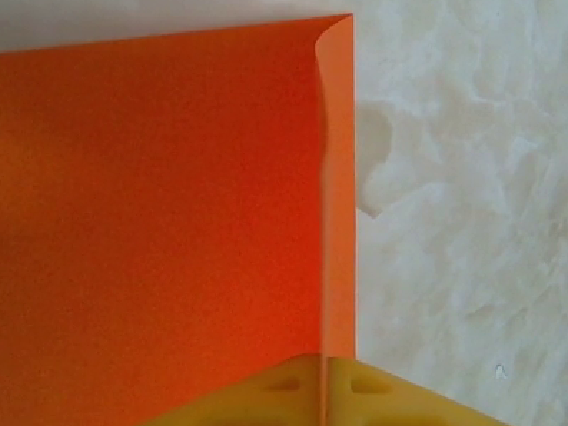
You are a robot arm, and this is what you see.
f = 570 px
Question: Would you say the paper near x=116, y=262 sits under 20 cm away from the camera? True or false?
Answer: true

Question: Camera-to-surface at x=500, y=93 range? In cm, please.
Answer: 17.6 cm

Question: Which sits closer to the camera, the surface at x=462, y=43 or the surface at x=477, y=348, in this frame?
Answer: the surface at x=462, y=43

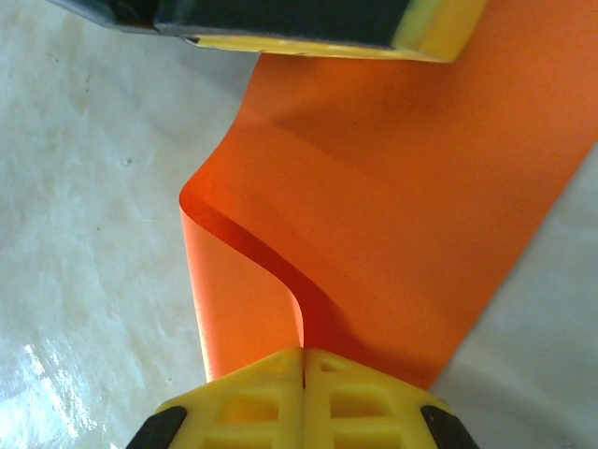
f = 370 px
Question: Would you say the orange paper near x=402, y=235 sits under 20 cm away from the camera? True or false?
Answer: true

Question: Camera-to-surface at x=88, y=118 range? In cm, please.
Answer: 18.1 cm

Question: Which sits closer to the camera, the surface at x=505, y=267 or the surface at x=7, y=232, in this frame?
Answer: the surface at x=505, y=267

